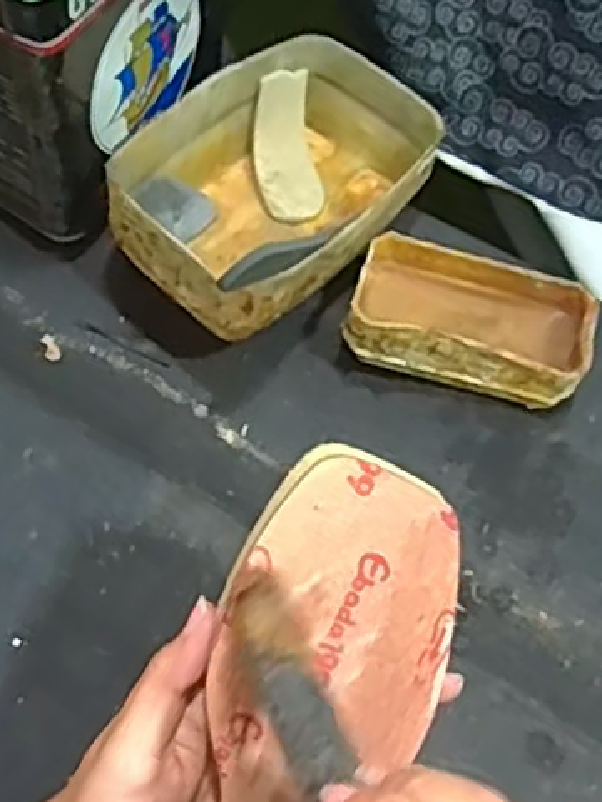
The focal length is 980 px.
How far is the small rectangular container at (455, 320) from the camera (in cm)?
54.5
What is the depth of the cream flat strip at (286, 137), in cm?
60.8
